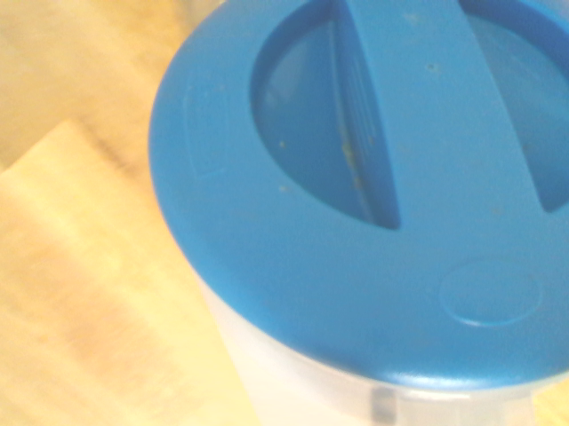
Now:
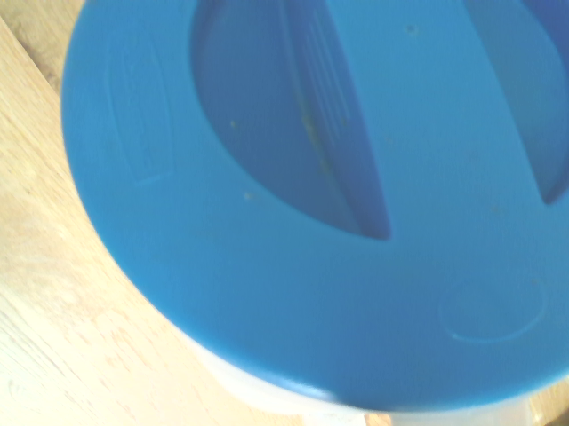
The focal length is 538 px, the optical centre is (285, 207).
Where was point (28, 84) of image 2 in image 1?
[98, 182]
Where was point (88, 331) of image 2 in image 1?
out of view
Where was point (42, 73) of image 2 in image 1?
[110, 170]
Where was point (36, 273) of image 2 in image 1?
[134, 374]
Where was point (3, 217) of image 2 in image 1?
[94, 318]
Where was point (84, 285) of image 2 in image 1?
[182, 380]
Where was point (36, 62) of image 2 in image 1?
[103, 161]
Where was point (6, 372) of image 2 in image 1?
out of view
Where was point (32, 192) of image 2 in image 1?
[117, 286]
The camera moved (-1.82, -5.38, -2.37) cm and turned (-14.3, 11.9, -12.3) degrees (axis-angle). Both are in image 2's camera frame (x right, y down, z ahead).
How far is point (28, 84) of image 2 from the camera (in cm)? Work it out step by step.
Match in image 1: (98, 182)
Lens distortion: small
Without the rotation = (98, 182) rotated by (14.3, -11.9, 12.3) degrees = (-27, -27)
Shift in y = -27 - 84 = -111 px
Pixels from centre = -27 - 207 = -234 px
Depth = (focal length · move down - pixels from centre · move ahead) / shift = (538 · (-5.38) - (-234) · (-2.37)) / (-111) = (-2894.44 - 554.58) / (-111) = -3449.02 / (-111) = 31.1 cm
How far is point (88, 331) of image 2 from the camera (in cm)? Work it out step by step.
Match in image 1: out of view, so can't triangulate
Depth ≈ 40.3 cm
